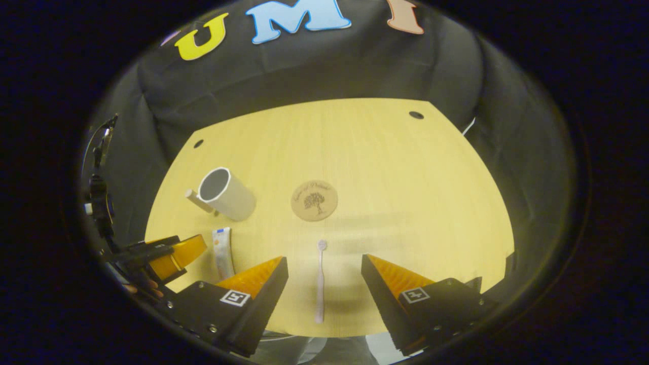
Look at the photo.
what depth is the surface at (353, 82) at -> about 18.8 in
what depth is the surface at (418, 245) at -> about 8.1 in
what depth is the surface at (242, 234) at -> about 10.2 in
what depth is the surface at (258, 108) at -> about 22.0 in
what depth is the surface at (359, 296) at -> about 6.8 in
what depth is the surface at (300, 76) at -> about 17.7 in
